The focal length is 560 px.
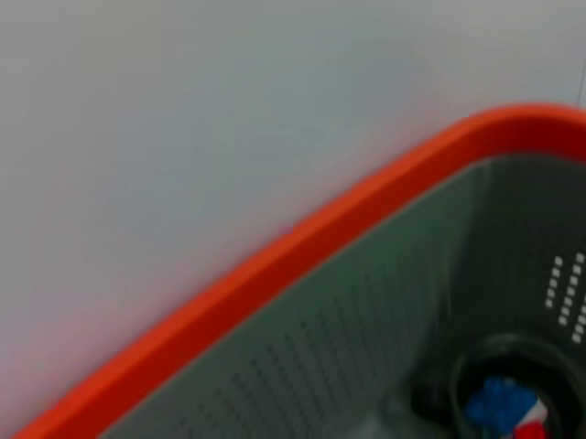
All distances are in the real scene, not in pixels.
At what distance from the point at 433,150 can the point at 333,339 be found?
10.8cm

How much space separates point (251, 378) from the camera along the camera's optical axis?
0.263 meters

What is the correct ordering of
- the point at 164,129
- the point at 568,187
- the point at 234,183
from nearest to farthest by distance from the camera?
1. the point at 164,129
2. the point at 234,183
3. the point at 568,187

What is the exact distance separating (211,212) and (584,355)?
0.243 meters

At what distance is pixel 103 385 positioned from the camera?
0.211 metres

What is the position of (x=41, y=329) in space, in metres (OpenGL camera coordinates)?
(-0.091, -0.040, -0.209)

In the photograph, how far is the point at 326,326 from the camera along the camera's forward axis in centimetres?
27.8

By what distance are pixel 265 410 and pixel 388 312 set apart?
0.084 meters

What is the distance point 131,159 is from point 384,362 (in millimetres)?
206

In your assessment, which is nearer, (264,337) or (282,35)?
(282,35)

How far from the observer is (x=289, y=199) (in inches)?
9.89

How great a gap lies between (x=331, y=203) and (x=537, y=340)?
0.173m

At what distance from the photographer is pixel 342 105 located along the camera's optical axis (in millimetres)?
244

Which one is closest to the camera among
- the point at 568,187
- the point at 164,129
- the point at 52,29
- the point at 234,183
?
the point at 52,29

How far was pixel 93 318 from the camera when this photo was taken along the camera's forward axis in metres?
0.220

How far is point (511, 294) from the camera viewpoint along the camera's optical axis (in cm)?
33.0

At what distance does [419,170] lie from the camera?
0.842 feet

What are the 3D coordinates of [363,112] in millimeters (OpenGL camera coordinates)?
(35, 50, -255)

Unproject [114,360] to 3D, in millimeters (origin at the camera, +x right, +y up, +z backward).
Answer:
(-66, -53, -216)

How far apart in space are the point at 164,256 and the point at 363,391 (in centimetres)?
17.3

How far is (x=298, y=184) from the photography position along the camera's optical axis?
0.822 feet

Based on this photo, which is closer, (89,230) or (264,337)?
(89,230)
